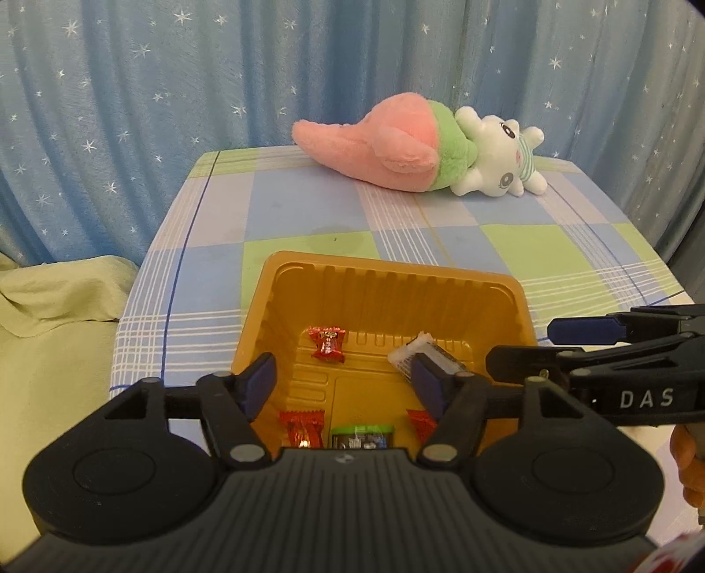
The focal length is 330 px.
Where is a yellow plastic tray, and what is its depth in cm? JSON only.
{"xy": [387, 282], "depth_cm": 25.9}
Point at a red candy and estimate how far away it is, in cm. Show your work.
Pixel: (327, 344)
Endpoints: (325, 361), (327, 327)
Apparent span = sqrt((327 - 325)**2 + (361 - 327)**2) = 34 px
Actual span ~ 2.9 cm
Depth = focal length * actual span / apparent span = 330 * 2.9 / 34 = 28.1 cm
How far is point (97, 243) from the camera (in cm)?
71.4
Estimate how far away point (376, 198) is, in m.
0.434
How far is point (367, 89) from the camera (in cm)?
57.1
